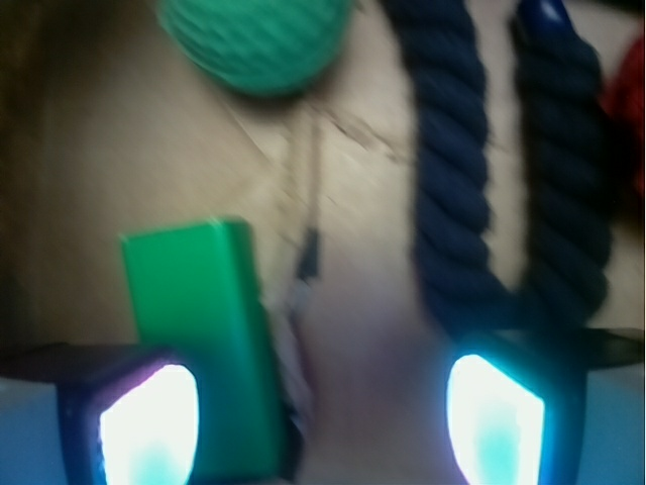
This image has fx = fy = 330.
The point at x=329, y=264: less than 200 mm from camera?
[1] No [2] Yes
[2] Yes
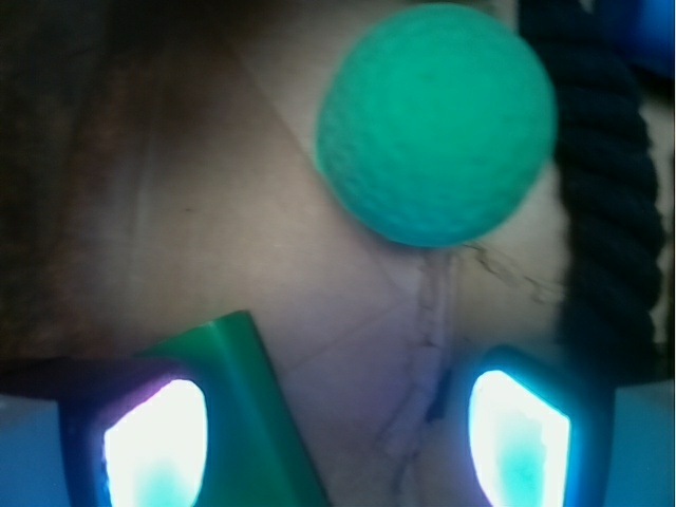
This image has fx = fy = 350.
The point at x=426, y=283: less than 90 mm from camera?
[1] Yes [2] No
[2] No
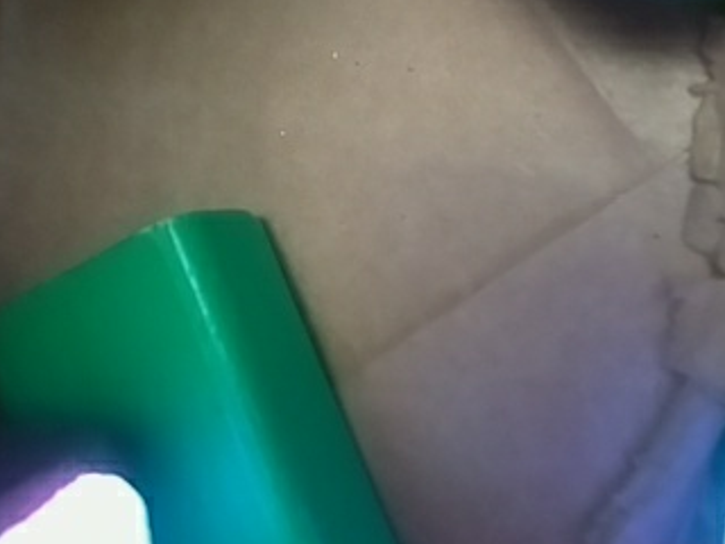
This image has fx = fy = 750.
The point at x=404, y=341: less than 200 mm from camera?
[1] No [2] Yes
[2] Yes
